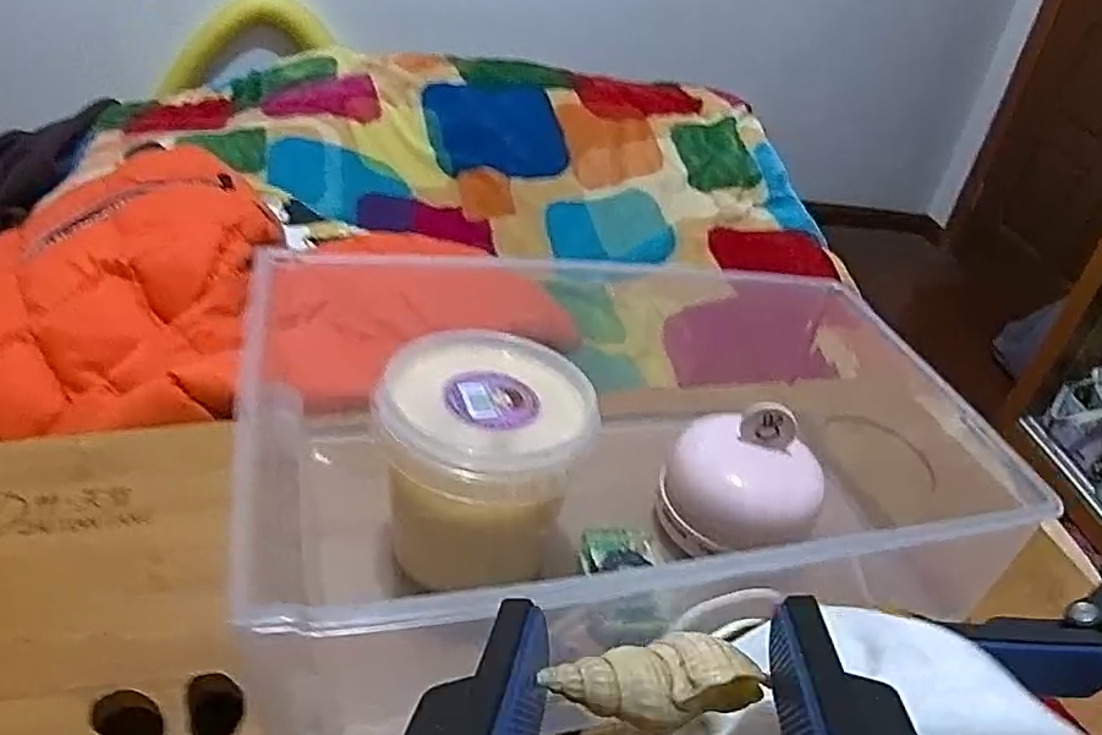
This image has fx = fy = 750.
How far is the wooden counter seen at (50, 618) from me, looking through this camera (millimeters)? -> 176 mm or so.
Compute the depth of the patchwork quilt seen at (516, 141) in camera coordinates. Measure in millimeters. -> 771 mm from the camera.
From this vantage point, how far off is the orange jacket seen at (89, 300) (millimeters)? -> About 292 mm from the camera.
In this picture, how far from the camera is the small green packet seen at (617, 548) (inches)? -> The depth is 9.9 in.
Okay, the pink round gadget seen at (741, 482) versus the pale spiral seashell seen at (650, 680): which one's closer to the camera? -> The pale spiral seashell is nearer.
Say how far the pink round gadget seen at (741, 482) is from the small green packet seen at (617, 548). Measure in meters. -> I get 0.049 m.
